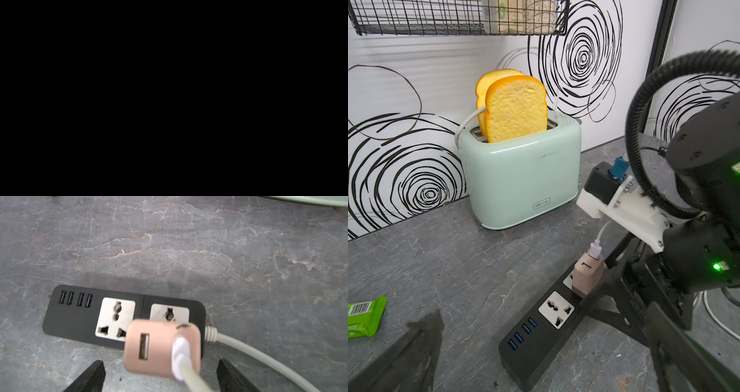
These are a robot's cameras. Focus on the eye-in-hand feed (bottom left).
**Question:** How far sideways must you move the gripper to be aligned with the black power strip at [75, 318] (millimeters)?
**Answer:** 85 to the left

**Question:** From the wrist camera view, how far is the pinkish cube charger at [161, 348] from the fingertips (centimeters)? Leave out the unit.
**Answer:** 3.5

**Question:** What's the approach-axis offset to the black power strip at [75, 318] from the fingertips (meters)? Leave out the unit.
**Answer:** 0.044

